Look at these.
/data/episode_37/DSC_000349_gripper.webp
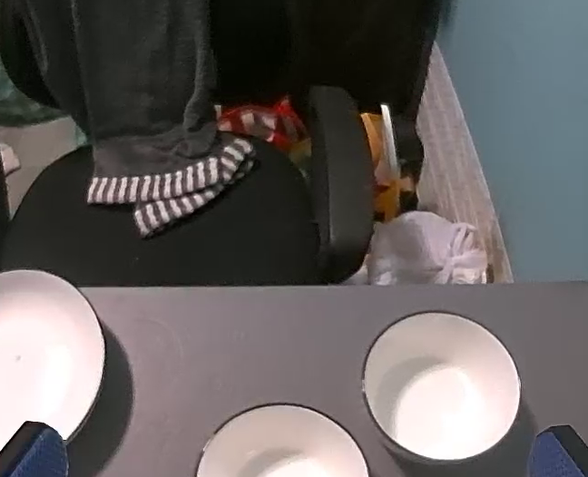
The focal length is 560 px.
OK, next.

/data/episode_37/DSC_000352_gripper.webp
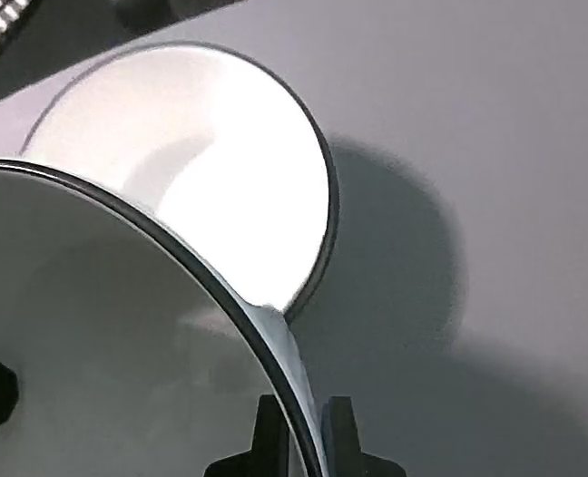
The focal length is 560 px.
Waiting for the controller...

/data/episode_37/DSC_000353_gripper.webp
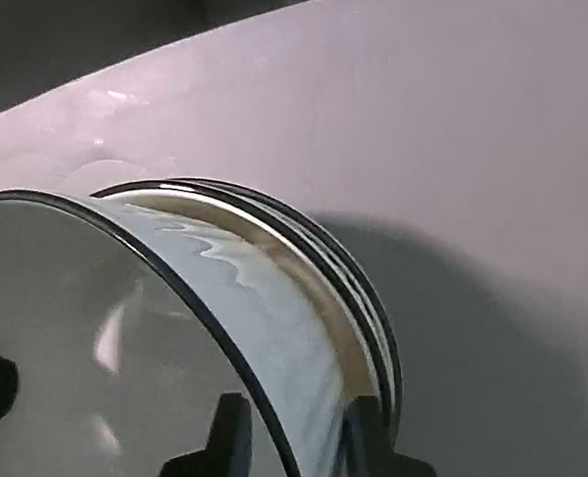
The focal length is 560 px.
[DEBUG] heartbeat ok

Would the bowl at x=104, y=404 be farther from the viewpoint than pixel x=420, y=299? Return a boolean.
false
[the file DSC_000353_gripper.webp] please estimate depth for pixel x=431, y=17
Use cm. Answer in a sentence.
Pixel x=431, y=17 sits 17.2 centimeters from the camera.
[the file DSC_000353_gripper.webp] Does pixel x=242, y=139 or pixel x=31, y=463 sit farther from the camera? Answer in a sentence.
As for pixel x=242, y=139 and pixel x=31, y=463, the farther away is pixel x=242, y=139.
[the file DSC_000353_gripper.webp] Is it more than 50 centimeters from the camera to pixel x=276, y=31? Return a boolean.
false
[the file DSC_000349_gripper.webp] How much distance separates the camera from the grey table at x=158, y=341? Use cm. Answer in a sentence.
In camera coordinates, the grey table at x=158, y=341 has a depth of 43.7 centimeters.
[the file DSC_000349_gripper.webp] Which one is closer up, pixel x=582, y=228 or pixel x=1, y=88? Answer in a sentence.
Comparing pixel x=582, y=228 and pixel x=1, y=88, the smaller distance from the camera belongs to pixel x=582, y=228.
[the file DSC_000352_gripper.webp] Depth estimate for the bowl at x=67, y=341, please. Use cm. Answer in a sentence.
Along the camera's viewing axis, the bowl at x=67, y=341 is 13.3 centimeters out.
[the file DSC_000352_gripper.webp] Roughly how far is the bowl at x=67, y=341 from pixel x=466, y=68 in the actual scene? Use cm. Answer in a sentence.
The direct distance between the bowl at x=67, y=341 and pixel x=466, y=68 works out to 19.0 centimeters.
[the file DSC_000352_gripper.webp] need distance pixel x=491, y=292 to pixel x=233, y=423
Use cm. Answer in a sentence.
Pixel x=491, y=292 and pixel x=233, y=423 sit about 12.7 centimeters from each other.
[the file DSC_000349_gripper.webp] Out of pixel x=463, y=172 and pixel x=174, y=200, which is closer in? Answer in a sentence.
Of pixel x=463, y=172 and pixel x=174, y=200, the one in front from the camera's view is pixel x=174, y=200.
